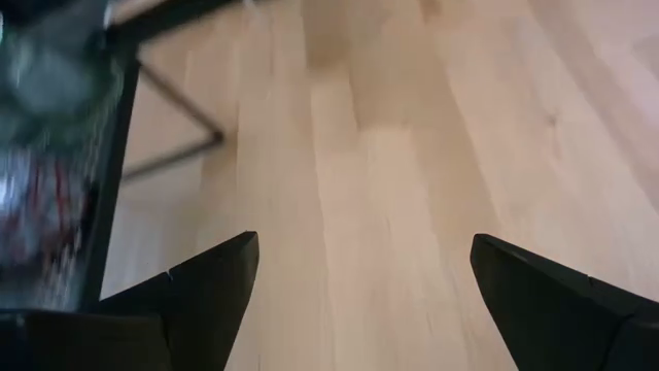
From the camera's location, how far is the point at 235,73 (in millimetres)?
437

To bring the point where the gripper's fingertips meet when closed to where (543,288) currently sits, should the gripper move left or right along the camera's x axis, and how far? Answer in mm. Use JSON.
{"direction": "right", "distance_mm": 37}

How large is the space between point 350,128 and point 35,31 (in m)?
0.254

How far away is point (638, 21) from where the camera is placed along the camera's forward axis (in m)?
0.277

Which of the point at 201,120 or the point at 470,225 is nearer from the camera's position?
the point at 470,225

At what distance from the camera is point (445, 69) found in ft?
1.063

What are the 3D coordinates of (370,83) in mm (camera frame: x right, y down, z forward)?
(40, -110, 349)

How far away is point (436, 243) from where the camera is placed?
261mm

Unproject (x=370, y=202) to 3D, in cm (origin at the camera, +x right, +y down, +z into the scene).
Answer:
(3.3, 1.2, 29.5)

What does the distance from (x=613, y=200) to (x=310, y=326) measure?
9.48 inches

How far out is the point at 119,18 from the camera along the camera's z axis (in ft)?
1.944

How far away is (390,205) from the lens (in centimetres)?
28.7

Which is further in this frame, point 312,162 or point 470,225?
point 312,162

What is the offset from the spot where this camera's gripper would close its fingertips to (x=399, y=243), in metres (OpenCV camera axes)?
(0.044, 0.025, 0.162)

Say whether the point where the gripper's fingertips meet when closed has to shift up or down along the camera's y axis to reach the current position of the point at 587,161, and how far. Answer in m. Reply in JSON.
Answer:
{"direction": "up", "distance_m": 0.040}

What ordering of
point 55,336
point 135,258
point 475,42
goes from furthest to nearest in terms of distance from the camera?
point 135,258 > point 475,42 > point 55,336

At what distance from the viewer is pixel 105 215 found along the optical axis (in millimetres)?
213

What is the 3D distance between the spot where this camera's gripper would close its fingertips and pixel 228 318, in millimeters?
47

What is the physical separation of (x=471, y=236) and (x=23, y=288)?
299 mm

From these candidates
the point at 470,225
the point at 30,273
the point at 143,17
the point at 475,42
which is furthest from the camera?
the point at 143,17

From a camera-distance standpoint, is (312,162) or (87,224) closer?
(87,224)

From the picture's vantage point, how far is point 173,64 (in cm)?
49.9

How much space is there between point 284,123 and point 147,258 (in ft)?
0.687

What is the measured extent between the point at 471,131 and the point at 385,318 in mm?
173

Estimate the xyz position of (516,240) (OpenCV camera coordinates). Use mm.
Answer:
(134, 38, 242)

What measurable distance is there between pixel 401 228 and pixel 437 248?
0.108ft

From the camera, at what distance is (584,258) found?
223mm
